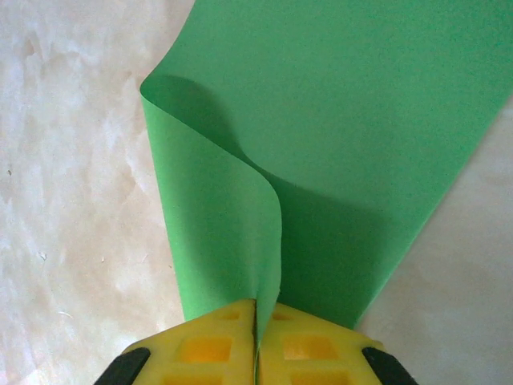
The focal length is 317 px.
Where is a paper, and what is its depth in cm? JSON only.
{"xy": [336, 120], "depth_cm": 8.3}
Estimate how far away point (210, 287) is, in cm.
10.2
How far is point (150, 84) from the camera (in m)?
0.12
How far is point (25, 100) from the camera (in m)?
0.17
